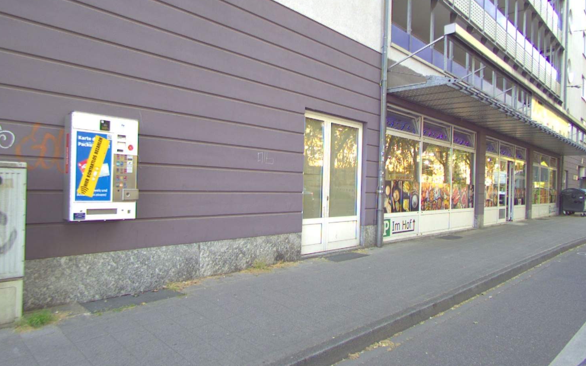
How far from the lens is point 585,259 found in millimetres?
9102

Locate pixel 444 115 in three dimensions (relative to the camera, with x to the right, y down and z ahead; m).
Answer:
(3.97, -1.72, 10.83)

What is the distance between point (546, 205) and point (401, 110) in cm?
1467

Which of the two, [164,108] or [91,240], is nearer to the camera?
[91,240]

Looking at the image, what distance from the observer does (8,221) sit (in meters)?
3.15

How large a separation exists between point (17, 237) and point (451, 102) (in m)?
9.19

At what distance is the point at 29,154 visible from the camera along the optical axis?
141 inches

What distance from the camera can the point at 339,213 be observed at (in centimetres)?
763

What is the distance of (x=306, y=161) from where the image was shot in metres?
6.92

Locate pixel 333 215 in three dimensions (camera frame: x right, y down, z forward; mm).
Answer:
(732, 572, 7420)

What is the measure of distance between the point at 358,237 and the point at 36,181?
5.91 m

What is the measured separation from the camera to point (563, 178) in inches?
896

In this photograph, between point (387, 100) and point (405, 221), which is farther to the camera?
point (405, 221)

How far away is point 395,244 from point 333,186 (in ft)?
6.99

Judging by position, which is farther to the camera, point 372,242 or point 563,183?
point 563,183

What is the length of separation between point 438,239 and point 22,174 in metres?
8.91

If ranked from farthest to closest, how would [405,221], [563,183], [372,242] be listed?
[563,183], [405,221], [372,242]

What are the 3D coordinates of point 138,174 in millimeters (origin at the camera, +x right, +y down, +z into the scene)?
(-1768, -92, 4373)

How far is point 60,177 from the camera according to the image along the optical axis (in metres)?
3.77

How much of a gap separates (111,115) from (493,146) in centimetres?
1588

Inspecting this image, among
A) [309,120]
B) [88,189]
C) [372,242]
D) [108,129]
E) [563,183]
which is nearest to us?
[88,189]

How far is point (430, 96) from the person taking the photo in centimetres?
916

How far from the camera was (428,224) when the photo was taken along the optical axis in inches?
413
